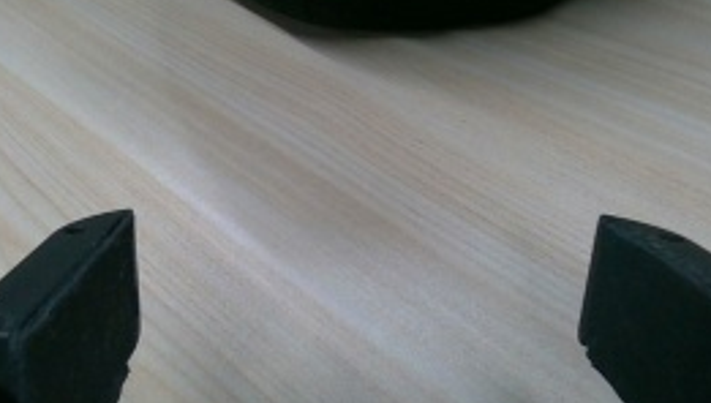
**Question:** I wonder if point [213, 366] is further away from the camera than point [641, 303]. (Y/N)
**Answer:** Y

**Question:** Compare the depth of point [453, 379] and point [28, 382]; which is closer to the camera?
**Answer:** Point [28, 382]

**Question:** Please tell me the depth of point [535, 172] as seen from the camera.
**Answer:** 0.152 m

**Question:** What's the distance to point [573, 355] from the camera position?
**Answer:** 0.125 m

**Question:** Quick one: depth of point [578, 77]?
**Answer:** 0.171 m

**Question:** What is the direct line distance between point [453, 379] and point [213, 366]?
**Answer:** 0.050 m

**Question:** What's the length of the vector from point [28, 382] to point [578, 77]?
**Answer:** 0.157 m

